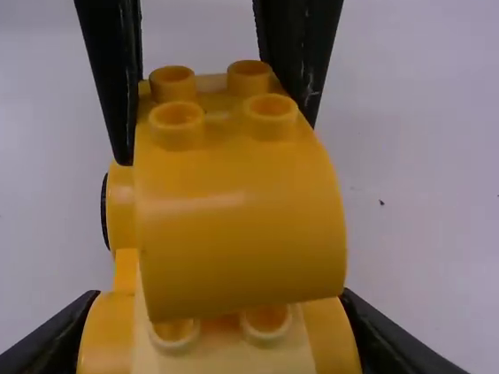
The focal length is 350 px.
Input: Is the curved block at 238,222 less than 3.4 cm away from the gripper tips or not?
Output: No.
